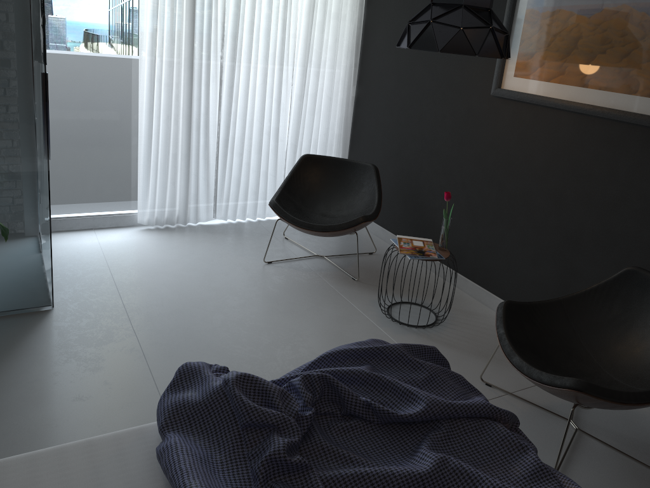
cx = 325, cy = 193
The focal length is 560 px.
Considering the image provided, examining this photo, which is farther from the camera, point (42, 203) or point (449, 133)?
point (449, 133)

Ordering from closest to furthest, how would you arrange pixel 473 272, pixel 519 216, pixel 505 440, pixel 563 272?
pixel 505 440 → pixel 563 272 → pixel 519 216 → pixel 473 272

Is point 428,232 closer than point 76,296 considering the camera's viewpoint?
No

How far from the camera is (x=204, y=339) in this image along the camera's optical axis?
2.94m

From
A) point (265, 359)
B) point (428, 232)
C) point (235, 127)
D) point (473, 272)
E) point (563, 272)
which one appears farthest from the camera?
point (235, 127)

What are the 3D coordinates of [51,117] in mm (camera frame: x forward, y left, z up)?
(3945, 1923, 539)

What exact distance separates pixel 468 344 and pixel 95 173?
9.54 ft

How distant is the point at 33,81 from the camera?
272cm

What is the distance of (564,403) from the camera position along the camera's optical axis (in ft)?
8.95

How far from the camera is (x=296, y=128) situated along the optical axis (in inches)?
187

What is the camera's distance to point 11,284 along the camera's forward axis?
9.66 feet

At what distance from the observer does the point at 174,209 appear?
4.42 meters

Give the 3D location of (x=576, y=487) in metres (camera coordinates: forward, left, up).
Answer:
(1.49, -0.67, -0.78)

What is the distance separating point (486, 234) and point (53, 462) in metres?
2.83

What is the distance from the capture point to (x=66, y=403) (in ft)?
7.76

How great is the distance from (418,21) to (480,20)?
1.00ft

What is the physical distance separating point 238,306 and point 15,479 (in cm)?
192

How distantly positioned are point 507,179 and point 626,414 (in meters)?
1.42

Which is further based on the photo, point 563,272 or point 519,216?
point 519,216

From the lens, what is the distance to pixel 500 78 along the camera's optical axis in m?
3.45

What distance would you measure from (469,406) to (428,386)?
0.16 m

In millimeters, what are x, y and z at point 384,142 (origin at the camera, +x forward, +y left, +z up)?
(4596, -487, 420)

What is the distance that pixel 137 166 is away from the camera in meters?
4.33
